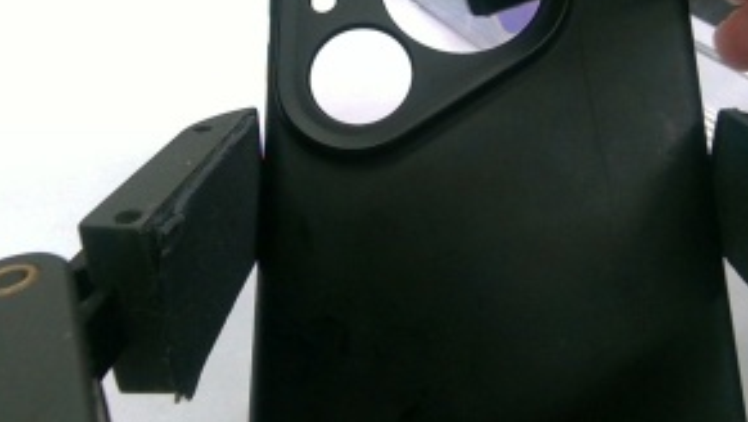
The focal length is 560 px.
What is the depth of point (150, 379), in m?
0.067
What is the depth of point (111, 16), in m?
0.324
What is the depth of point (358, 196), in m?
0.080
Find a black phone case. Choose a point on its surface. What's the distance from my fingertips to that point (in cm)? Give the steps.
Where the fingertips would meet: at (477, 165), depth ≈ 11.2 cm
Black phone case: at (492, 307), depth ≈ 7.8 cm
Ahead = object depth - fingertip depth = 7.8 - 11.2 = -3.4 cm
Right of the fingertips ≈ -0.1 cm
Down from the fingertips ≈ 1.8 cm
Distance = √(ahead² + right² + down²) = √((-3.4)² + (-0.1)² + 1.8²) = 3.8 cm
